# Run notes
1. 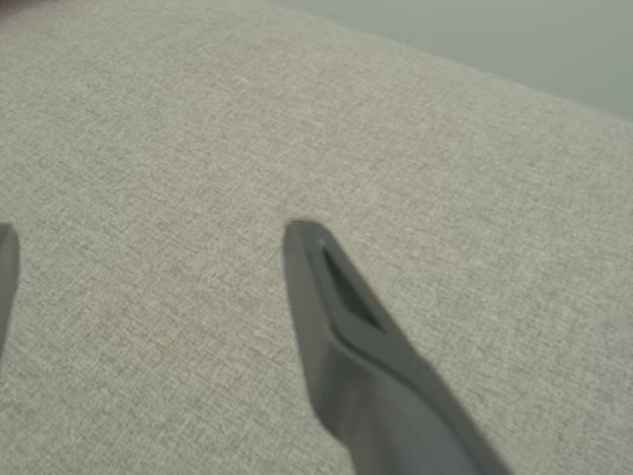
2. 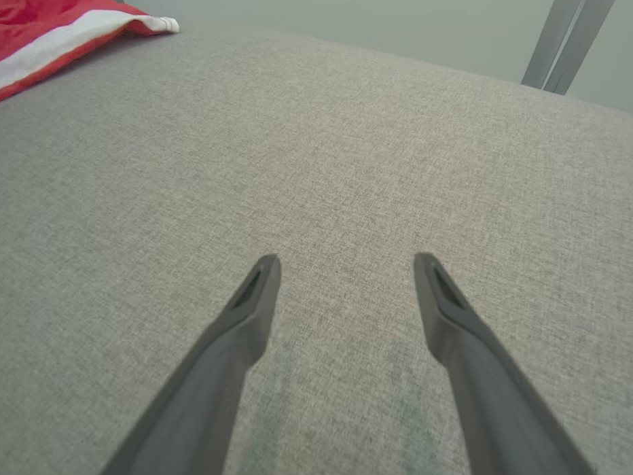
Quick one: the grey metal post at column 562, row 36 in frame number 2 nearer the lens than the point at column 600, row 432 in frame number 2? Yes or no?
no
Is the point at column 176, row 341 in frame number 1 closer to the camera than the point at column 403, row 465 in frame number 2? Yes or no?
no
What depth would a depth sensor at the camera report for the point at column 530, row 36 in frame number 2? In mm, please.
around 497 millimetres
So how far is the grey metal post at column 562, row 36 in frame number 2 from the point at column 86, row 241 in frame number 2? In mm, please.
around 652 millimetres
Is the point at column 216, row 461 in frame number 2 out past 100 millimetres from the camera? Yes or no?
no
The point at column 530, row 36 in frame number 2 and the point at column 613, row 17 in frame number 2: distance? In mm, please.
around 106 millimetres
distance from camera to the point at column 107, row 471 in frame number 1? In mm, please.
around 203 millimetres
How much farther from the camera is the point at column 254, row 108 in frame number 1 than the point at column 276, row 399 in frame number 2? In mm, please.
212 millimetres
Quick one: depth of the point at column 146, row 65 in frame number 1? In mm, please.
around 363 millimetres
